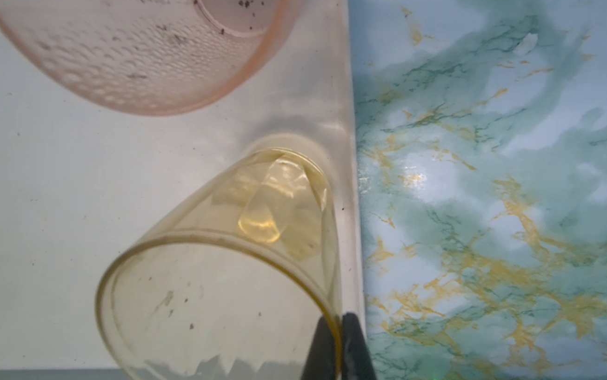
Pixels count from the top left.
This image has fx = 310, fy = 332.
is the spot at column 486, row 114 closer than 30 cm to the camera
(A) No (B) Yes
(B) Yes
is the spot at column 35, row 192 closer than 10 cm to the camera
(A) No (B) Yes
(A) No
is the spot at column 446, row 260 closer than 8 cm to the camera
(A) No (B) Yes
(A) No
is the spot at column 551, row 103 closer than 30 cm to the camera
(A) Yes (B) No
(A) Yes
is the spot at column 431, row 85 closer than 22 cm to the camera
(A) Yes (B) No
(A) Yes
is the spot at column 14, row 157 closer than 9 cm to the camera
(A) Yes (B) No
(B) No
